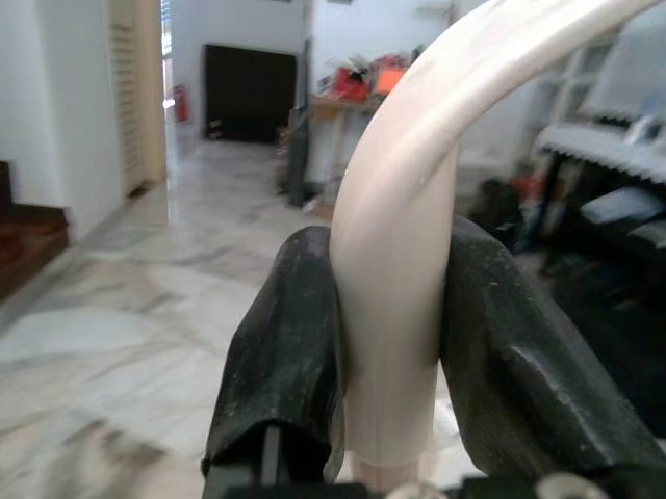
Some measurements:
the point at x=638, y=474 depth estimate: 6.9 cm.
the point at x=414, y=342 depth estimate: 7.6 cm.
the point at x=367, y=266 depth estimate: 6.8 cm.
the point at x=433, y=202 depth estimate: 6.3 cm.
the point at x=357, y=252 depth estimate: 6.7 cm.
